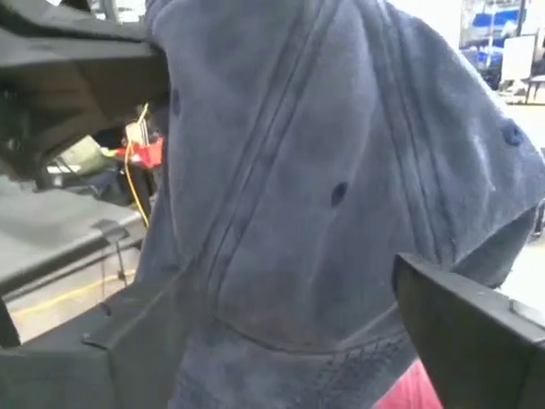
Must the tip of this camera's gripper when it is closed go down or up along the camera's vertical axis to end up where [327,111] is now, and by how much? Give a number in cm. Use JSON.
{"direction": "up", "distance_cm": 5.2}

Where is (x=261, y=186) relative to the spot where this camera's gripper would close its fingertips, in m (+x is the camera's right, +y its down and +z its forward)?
(-0.013, -0.026, 0.027)

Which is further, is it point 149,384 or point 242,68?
point 242,68

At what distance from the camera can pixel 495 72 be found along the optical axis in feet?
8.506

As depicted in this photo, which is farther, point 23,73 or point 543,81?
point 543,81

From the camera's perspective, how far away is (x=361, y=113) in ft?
0.439

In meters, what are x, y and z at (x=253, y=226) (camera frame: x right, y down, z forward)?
(-0.007, 0.008, 0.137)

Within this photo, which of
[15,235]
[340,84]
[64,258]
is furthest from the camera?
[15,235]

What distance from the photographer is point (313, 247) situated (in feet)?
0.455

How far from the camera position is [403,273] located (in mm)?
101

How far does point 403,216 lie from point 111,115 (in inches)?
4.90

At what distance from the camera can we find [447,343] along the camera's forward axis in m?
0.081

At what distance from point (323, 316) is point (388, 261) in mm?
32

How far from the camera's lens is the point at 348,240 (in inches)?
5.52

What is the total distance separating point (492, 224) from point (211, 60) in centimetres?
12.0

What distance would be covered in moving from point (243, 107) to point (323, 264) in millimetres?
65

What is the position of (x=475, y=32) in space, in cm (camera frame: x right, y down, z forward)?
(169.0, -143.6, 308.7)

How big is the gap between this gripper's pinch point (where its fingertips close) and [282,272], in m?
0.029

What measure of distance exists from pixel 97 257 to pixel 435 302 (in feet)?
3.061

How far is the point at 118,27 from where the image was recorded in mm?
140

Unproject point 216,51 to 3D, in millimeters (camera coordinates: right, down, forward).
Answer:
(-21, -56, 135)

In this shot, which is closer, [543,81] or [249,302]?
[249,302]

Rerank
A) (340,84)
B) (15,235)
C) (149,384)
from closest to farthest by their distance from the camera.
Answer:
1. (149,384)
2. (340,84)
3. (15,235)

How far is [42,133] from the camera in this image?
0.155 meters

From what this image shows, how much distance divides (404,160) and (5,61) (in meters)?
0.149

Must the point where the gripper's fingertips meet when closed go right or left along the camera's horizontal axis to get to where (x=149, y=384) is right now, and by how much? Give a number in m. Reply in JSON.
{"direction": "left", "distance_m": 0.033}

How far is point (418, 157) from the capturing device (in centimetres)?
13.7
